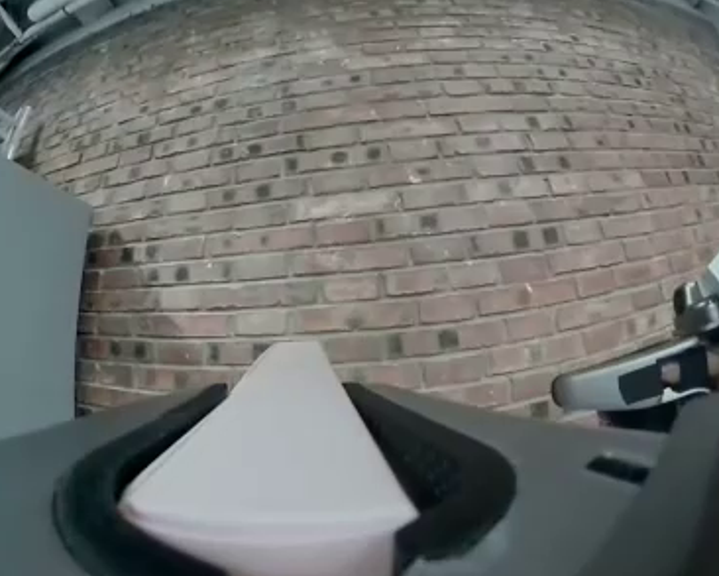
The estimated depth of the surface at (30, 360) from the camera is 34.1cm.
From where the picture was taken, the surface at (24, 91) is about 61.7cm away.
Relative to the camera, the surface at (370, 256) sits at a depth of 60.7cm.
